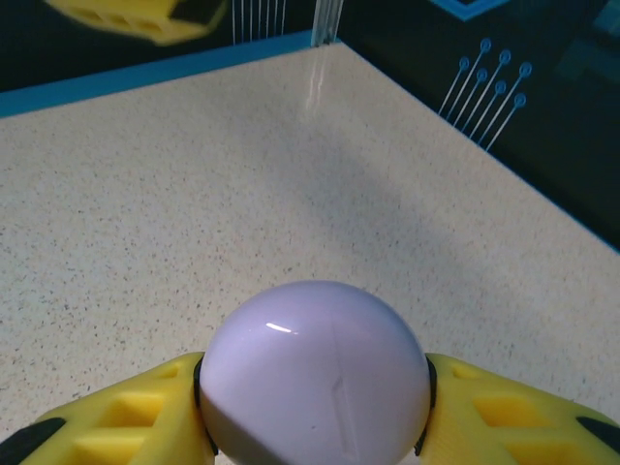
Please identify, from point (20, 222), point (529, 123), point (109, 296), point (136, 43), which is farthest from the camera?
point (136, 43)

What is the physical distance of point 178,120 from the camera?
1.810 ft

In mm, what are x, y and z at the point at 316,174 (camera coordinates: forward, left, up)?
(525, -7, 85)

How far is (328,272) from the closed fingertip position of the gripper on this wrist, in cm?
33.8

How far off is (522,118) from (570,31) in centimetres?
12.5

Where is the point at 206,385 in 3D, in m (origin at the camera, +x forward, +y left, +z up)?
(0.075, 0.021, -0.029)

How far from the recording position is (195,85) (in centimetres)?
61.0

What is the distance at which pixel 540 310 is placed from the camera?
44.3 centimetres

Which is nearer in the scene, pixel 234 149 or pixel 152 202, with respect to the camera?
pixel 152 202

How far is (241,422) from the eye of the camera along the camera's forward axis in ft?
0.23

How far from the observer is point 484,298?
0.44 m

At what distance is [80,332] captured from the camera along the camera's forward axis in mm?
348

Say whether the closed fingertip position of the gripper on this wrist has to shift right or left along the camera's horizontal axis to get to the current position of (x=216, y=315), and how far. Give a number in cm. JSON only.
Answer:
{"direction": "left", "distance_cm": 9.6}

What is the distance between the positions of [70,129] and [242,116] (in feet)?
0.77

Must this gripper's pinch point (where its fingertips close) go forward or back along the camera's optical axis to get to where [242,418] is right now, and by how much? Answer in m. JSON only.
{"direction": "back", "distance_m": 0.025}

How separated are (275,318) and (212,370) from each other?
0.02 m

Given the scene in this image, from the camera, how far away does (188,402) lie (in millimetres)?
67

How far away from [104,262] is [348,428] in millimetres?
398

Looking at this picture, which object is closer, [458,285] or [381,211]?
[458,285]

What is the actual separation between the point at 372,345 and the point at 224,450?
36 millimetres

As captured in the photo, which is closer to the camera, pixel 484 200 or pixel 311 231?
pixel 311 231

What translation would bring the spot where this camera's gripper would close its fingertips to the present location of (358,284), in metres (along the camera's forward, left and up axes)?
(0.335, -0.052, -0.019)

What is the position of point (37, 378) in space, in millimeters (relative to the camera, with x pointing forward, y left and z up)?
(320, 234, -121)

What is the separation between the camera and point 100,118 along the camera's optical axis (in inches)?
20.82

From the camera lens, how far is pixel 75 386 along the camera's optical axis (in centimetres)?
32.1

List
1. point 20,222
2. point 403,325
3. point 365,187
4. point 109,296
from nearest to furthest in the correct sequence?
point 403,325 < point 109,296 < point 20,222 < point 365,187

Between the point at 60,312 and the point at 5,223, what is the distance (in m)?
0.14
